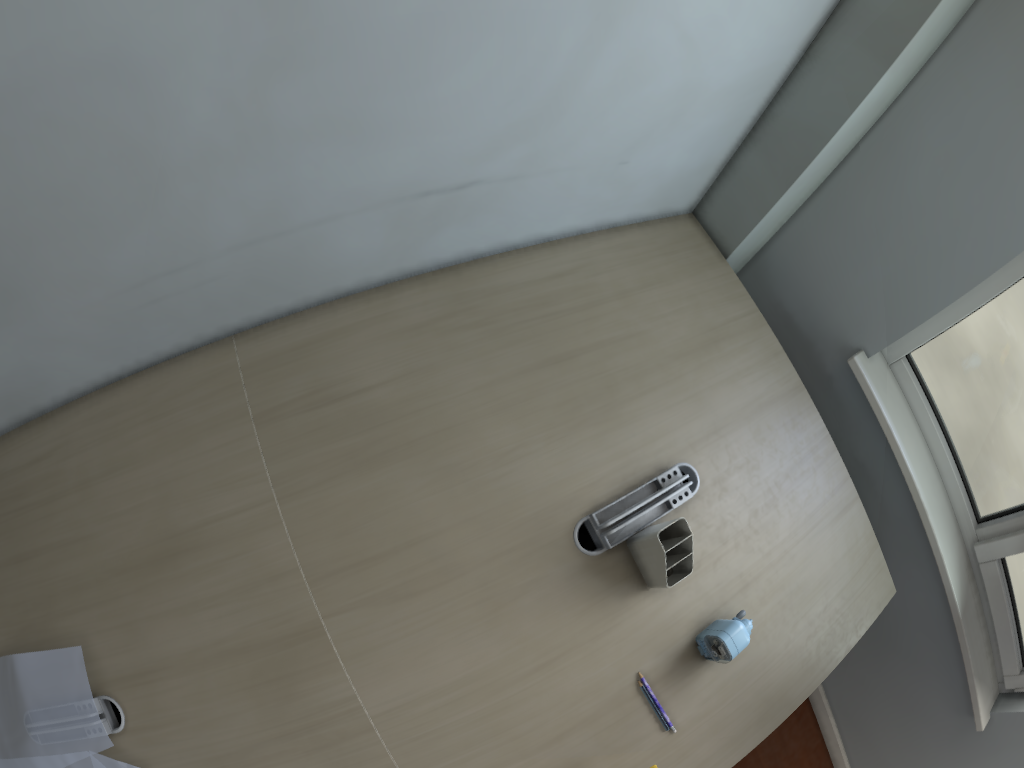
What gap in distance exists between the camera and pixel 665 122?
0.82 meters

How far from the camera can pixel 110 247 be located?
0.49m

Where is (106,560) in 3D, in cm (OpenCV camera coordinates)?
(-72.3, 31.5, 59.4)

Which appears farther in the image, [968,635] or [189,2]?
[968,635]

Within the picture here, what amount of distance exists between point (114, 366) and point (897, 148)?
1694 mm

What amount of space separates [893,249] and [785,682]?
1004 millimetres

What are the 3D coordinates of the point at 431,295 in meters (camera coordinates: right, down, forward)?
(-0.161, -0.177, 0.937)

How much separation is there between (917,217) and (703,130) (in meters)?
0.54

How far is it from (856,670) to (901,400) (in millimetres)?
1054

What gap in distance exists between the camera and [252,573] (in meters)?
0.66

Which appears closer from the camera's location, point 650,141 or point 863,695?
point 650,141

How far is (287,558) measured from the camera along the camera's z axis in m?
0.69

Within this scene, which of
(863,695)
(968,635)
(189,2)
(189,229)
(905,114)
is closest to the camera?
(189,2)

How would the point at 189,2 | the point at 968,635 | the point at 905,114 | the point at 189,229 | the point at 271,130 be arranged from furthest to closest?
the point at 968,635 → the point at 905,114 → the point at 189,229 → the point at 271,130 → the point at 189,2

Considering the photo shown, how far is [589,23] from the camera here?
0.54 metres

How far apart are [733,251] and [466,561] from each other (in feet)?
3.31

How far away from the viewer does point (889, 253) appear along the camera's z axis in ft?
2.81

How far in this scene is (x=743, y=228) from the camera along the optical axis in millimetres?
1086

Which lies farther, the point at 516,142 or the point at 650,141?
the point at 650,141

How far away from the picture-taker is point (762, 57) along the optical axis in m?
0.70

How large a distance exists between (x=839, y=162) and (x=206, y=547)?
1.56 m

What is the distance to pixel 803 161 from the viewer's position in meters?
0.85

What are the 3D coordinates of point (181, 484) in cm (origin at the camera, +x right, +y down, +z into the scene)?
(-58.0, 17.6, 68.7)
